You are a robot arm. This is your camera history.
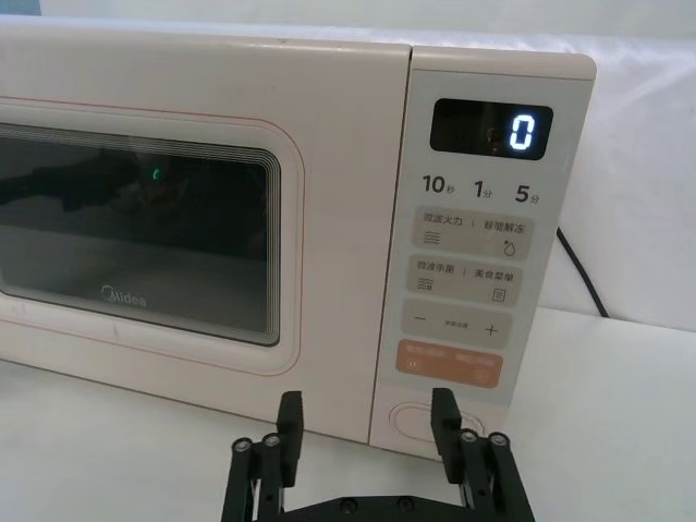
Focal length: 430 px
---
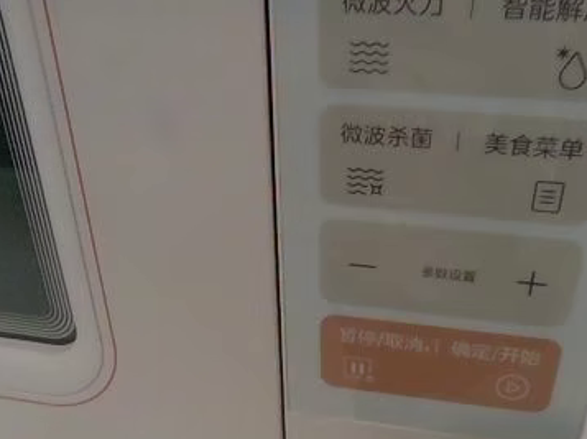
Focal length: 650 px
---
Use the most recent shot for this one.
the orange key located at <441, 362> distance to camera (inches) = 6.2
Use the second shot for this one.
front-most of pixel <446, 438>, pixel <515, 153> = pixel <515, 153>
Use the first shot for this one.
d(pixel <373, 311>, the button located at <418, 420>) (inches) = 3.1
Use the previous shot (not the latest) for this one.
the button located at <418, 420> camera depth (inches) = 10.5
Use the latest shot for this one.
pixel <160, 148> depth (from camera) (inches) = 6.1
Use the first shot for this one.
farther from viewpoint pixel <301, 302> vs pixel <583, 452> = pixel <583, 452>
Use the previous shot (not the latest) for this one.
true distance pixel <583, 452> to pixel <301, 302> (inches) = 9.3
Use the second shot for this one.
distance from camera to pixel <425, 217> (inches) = 5.6
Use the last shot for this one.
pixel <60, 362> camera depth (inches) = 7.7
